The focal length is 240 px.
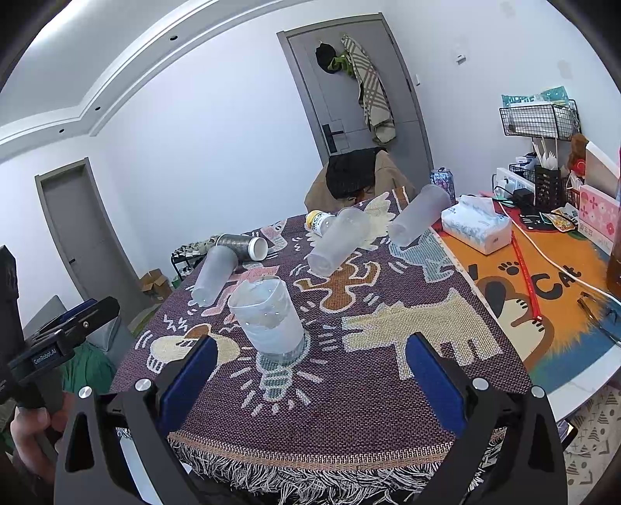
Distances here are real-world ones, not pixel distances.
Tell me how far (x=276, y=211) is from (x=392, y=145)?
112.8 cm

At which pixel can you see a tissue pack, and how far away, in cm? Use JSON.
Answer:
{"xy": [477, 227], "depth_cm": 35.0}

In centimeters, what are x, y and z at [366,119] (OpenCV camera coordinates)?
(42.0, -110.6, 151.6)

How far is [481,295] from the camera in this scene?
0.273 metres

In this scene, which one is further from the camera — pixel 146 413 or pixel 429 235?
pixel 429 235

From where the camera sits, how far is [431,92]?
114.0 centimetres

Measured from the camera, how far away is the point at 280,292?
0.871ft

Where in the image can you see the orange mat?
(551, 280)

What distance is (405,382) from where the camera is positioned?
0.218m

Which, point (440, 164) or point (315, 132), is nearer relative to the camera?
point (440, 164)

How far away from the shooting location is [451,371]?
0.073 meters

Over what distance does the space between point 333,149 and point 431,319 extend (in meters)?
1.760

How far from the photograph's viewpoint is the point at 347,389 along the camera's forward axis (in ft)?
0.774

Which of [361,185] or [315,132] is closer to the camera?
[361,185]

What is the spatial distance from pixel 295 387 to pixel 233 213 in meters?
2.035

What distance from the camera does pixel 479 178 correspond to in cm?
101.7

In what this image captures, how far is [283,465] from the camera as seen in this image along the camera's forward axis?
0.169m

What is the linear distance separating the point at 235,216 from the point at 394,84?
181.3cm

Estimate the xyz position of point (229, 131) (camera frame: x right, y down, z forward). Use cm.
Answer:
(-68.7, -114.0, 170.0)
